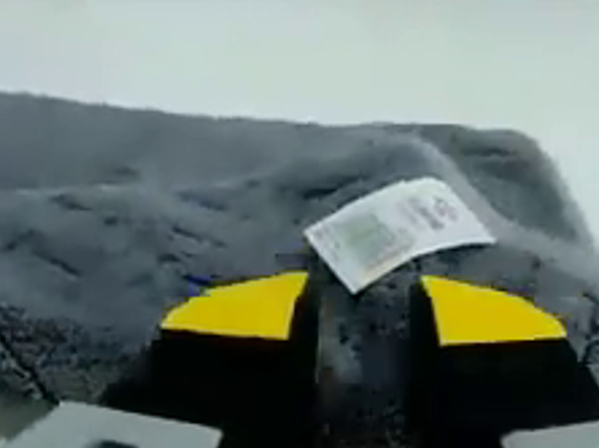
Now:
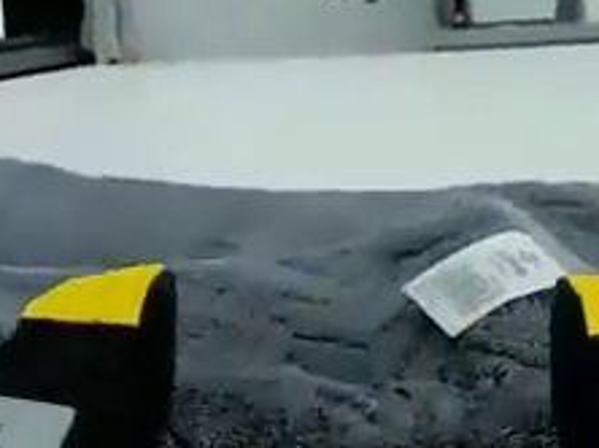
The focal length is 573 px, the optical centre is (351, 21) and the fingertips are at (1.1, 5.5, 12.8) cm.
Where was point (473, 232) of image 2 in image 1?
[388, 174]
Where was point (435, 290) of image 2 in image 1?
[338, 237]
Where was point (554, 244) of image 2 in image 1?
[473, 194]
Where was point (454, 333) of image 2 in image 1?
[356, 289]
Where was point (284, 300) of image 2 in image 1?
[178, 237]
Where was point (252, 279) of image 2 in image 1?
[147, 210]
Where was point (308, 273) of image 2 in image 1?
[208, 208]
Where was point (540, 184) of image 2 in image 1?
[463, 129]
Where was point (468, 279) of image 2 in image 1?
[374, 229]
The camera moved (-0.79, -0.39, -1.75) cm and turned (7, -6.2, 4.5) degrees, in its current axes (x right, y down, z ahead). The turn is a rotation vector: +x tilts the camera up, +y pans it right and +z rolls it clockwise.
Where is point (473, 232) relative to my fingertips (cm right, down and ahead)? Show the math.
Match in image 1: (388, 174)
Lens distortion: too large to triangulate
Estimated depth ≈ 21.8 cm
Right of the camera ≈ 5.0 cm
Down from the camera ≈ 8.6 cm
Offset = (right, down, depth) - fingertips = (5.0, 8.6, 21.8) - (1.1, 5.5, 12.8) = (3.9, 3.1, 9.0) cm
If I closed now, would that point be between the fingertips? no
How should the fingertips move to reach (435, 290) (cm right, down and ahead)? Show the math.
Match in image 1: (338, 237)
Lens distortion: too large to triangulate
Estimated depth ≈ 15.9 cm
Right of the camera ≈ 2.6 cm
Down from the camera ≈ 8.2 cm
Offset = (right, down, depth) - fingertips = (2.6, 8.2, 15.9) - (1.1, 5.5, 12.8) = (1.5, 2.7, 3.1) cm
If I closed now, would that point be between the fingertips? no
